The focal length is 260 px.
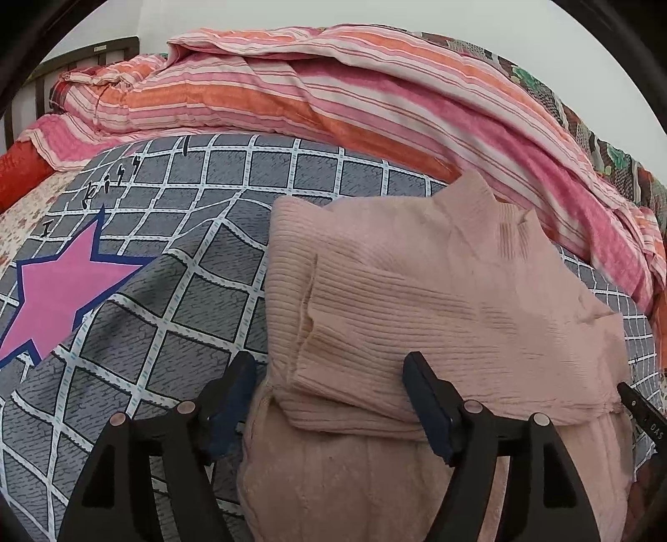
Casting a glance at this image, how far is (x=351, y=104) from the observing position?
23.2 centimetres

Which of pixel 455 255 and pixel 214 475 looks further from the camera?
pixel 455 255

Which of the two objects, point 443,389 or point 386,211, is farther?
point 386,211

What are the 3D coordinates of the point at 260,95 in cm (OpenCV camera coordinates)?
(-8.5, -23.9, 24.0)

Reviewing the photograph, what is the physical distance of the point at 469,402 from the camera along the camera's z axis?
2.76 inches

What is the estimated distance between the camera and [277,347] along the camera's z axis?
110 mm

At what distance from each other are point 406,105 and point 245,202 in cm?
20.7

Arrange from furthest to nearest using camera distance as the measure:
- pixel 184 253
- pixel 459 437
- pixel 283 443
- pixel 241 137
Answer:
pixel 241 137 → pixel 184 253 → pixel 283 443 → pixel 459 437

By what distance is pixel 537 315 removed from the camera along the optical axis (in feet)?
0.524

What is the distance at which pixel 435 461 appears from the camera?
0.086m

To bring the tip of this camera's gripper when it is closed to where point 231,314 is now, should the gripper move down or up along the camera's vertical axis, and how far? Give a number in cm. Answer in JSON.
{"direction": "up", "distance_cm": 2.2}

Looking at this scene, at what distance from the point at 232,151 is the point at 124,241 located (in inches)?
4.99

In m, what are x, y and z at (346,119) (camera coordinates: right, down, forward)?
(0.018, -0.193, 0.243)

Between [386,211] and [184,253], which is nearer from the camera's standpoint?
[184,253]

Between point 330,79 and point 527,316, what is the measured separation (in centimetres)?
31.4

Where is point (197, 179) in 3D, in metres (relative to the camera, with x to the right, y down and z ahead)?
(-0.125, -0.104, 0.202)

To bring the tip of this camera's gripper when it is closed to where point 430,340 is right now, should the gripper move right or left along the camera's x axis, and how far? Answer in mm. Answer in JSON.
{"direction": "right", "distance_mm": 51}

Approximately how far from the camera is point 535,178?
21.9 cm

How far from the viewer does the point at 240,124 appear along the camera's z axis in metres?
0.272

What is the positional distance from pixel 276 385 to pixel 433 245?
0.157 meters

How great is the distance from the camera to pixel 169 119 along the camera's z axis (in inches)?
10.70

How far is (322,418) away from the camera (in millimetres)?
94

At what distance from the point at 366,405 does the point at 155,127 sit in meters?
0.471

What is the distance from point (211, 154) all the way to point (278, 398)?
222mm

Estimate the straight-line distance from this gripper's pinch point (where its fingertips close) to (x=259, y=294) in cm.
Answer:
5.4

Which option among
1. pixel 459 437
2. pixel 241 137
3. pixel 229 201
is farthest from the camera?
pixel 241 137

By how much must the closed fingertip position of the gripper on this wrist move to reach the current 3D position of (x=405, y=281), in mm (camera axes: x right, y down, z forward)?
(41, -39, 3)
